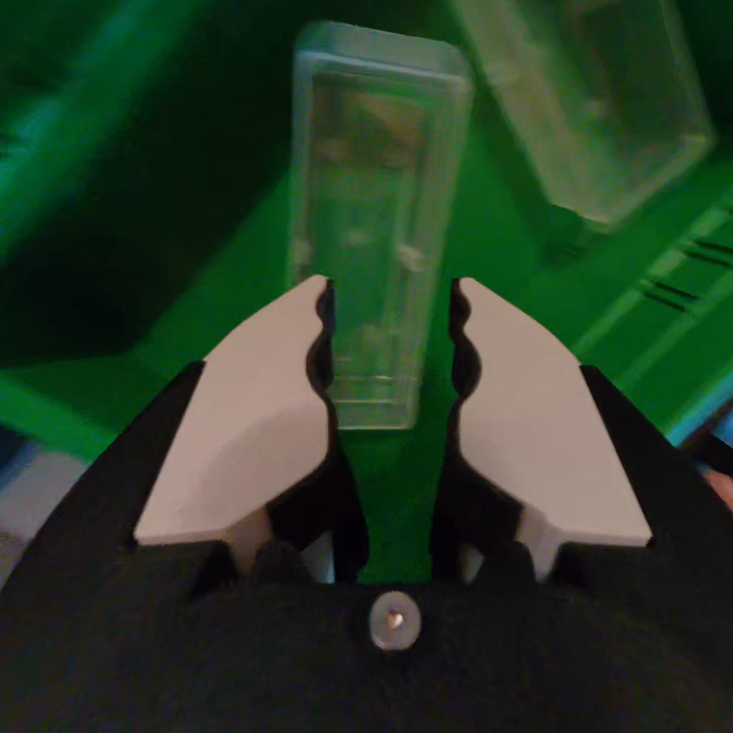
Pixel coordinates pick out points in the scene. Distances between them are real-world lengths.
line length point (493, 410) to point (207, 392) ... 5.4 centimeters
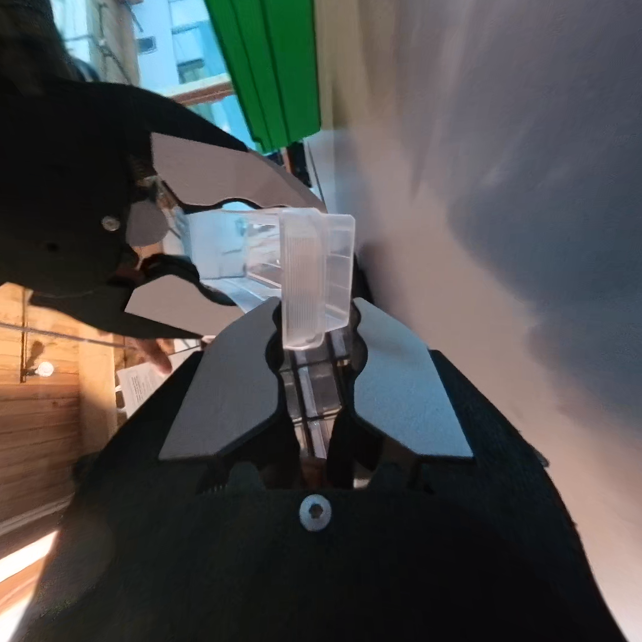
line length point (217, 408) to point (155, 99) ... 12.3 centimeters
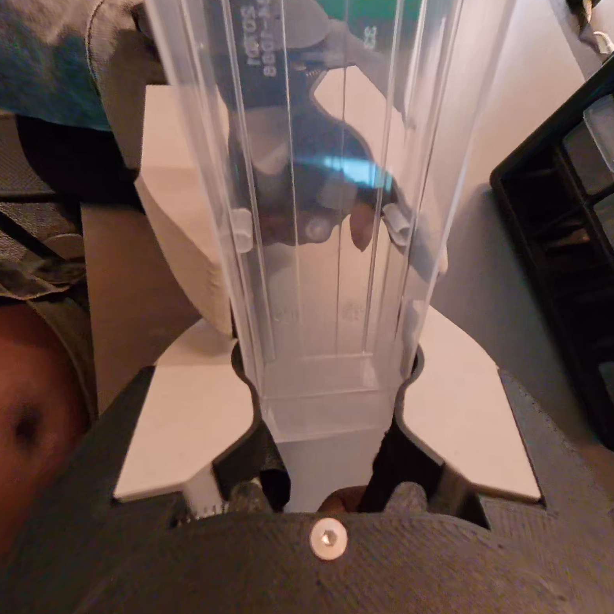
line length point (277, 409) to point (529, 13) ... 59.4 centimeters
